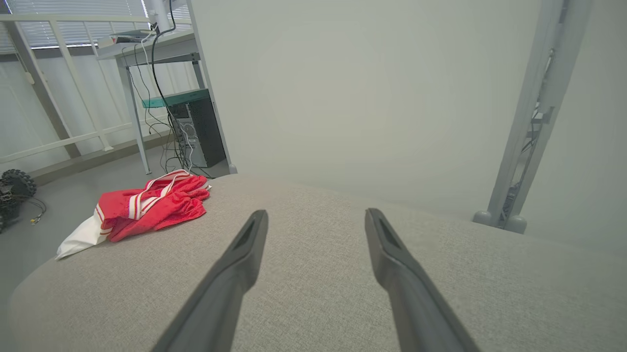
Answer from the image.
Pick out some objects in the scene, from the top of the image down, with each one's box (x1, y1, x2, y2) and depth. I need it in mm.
white desk: [97, 30, 205, 174], 991 mm
teal box: [142, 89, 209, 109], 1576 mm
black computer tower: [169, 89, 226, 167], 1689 mm
red and white cloth: [56, 170, 211, 260], 452 mm

